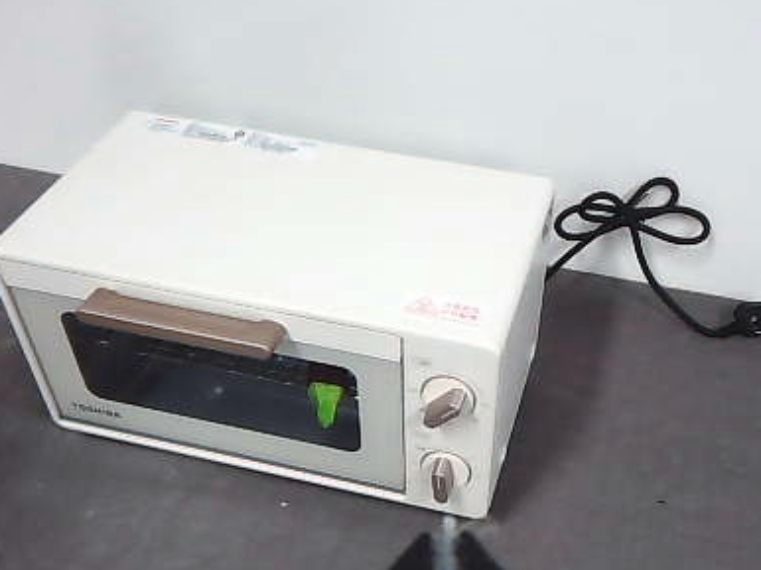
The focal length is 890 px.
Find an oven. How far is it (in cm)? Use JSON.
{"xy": [273, 304], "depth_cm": 57.4}
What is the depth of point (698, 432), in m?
0.79
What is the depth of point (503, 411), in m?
0.64
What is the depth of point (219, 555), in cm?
67.4
